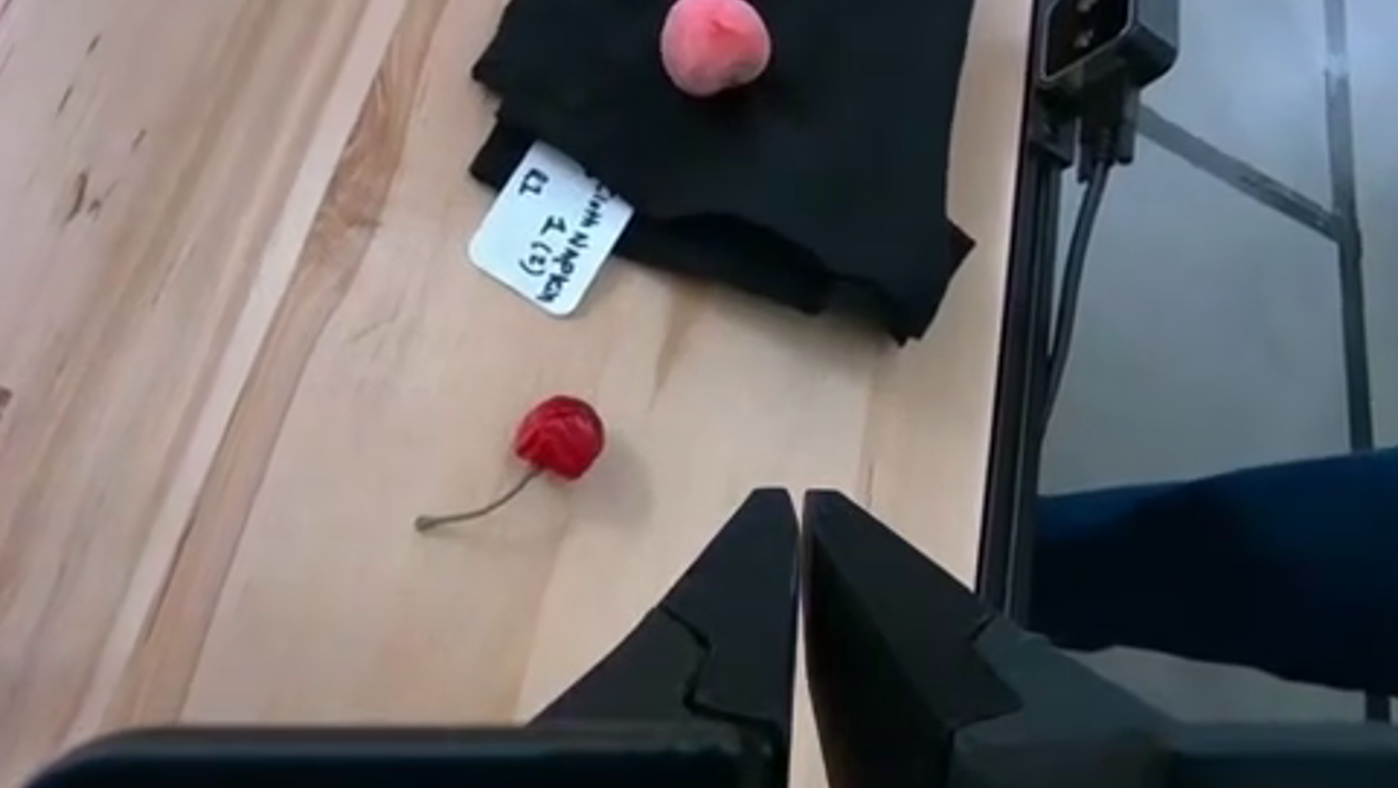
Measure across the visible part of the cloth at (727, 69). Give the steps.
Physical span ≈ 16.4 cm
Opposite edges: (488, 47), (954, 91)
Span in pixels = sqrt((954 - 488)^2 + (91 - 47)^2) = 468 px
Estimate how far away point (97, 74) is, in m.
0.242
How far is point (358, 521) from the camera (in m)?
0.242
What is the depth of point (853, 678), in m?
0.080
